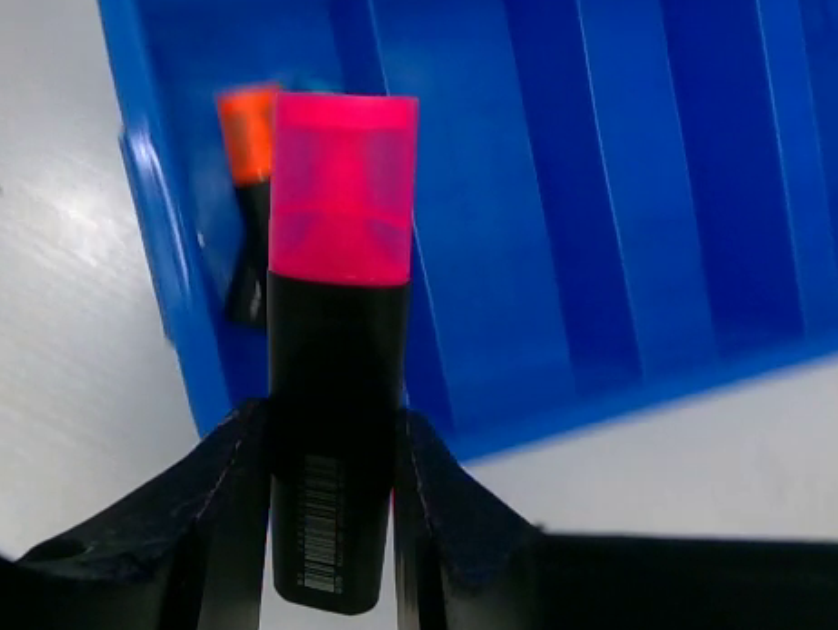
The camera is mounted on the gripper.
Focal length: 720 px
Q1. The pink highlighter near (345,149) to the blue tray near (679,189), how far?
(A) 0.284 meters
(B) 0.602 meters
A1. (A)

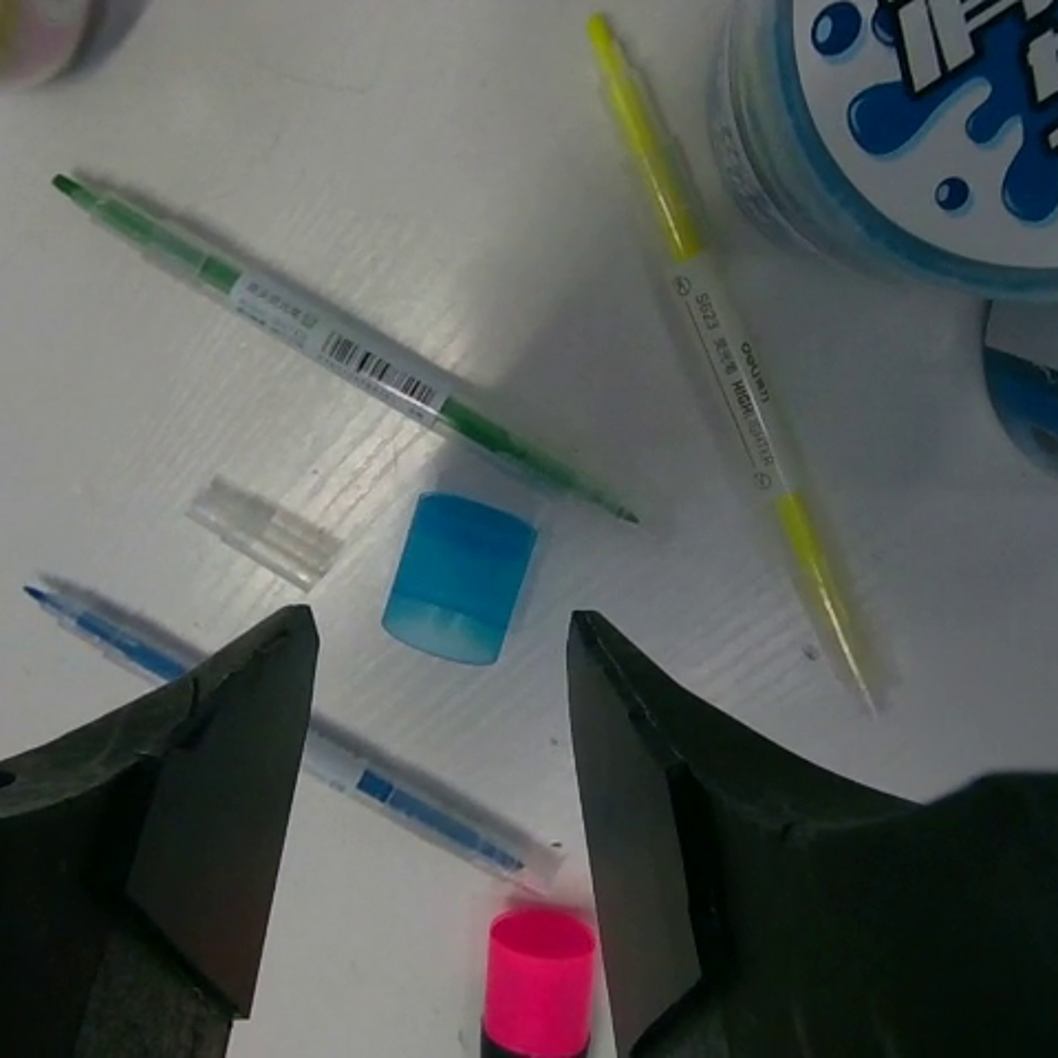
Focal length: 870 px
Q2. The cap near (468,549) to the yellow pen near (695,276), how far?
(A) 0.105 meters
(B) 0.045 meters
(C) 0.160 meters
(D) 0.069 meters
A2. (D)

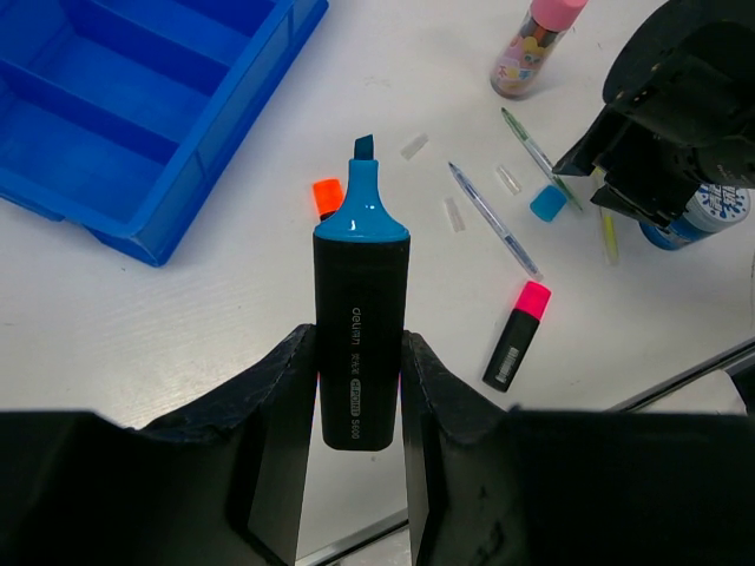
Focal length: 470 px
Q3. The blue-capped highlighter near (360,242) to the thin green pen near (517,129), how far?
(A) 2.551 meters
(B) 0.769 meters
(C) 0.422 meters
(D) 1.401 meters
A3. (C)

